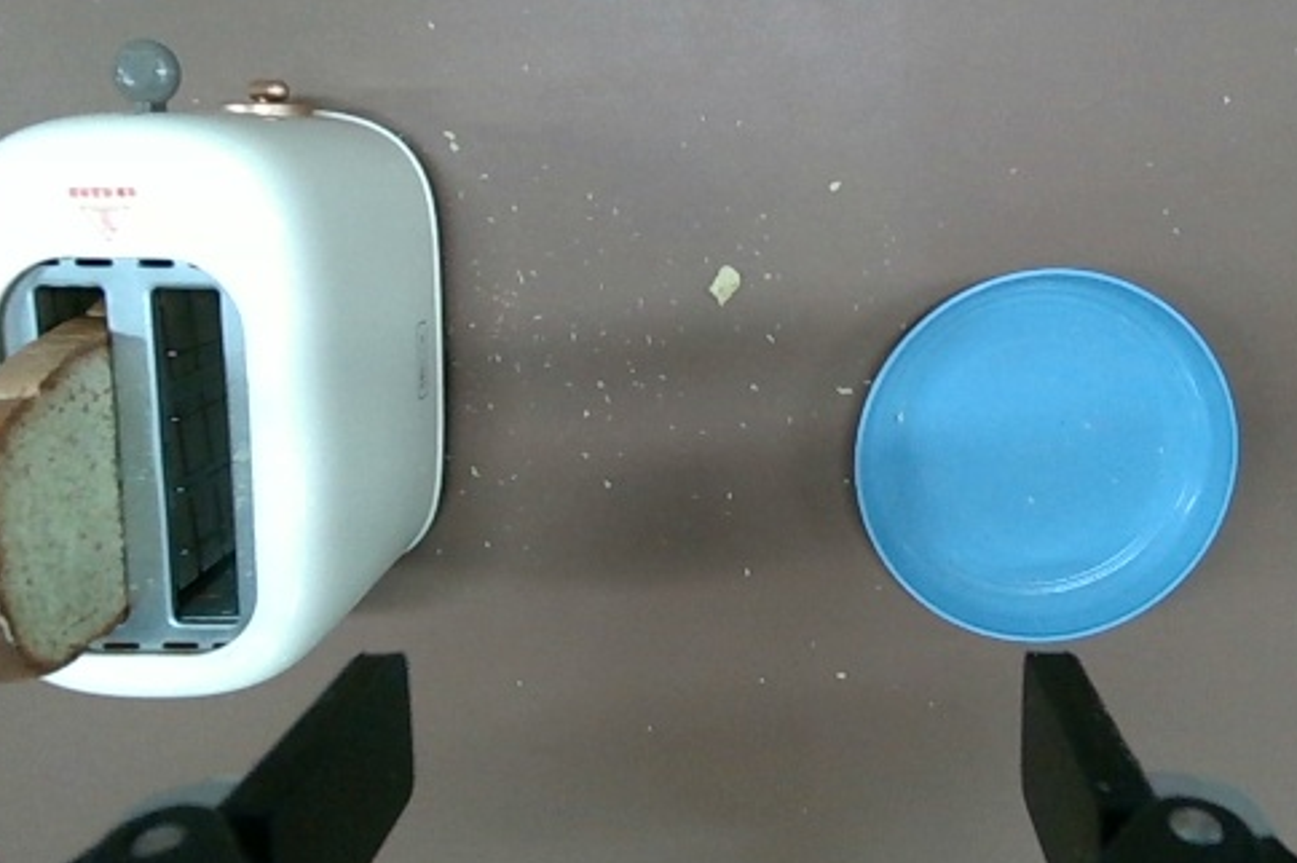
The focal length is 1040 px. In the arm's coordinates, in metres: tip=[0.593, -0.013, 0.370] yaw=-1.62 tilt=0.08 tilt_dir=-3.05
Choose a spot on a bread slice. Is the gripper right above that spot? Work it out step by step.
Bread slice: pixel (22, 566)
Going straight down, the gripper lands at: (758, 283)
Offset right in the image ≈ -0.232 m
Offset up in the image ≈ -0.049 m
Image right, in the arm's axes = (cos(yaw), sin(yaw)) = (cos(-1.62), sin(-1.62)) = (-0.049, -0.999)
Image up, in the arm's axes = (-sin(yaw), cos(yaw)) = (0.999, -0.049)
Move = offset right · image right + offset up · image up = -0.232 · (-0.049, -0.999) + (-0.049) · (0.999, -0.049) = (-0.038, 0.234) m
Target = tip + move = (0.593, -0.013) + (-0.038, 0.234) = (0.555, 0.221) m
Distance to move = √((-0.038)² + 0.234²) = 0.237 m
Lined up (within 0.02 m)? 0.237 ≥ 0.02, so no
